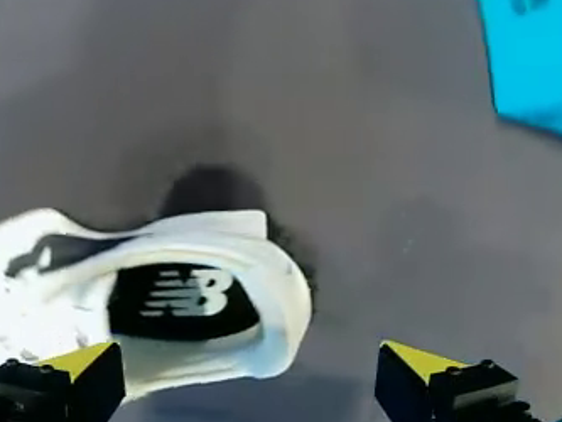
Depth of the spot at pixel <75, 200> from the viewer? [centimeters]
22.6 centimeters.
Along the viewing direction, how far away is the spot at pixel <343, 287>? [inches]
10.4 inches.
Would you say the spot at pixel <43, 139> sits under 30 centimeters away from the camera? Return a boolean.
True
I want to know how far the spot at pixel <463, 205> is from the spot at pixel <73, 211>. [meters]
0.310 meters.
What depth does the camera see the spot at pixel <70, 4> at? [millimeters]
212 millimeters.
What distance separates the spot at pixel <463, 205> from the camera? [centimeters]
27.6 centimeters.
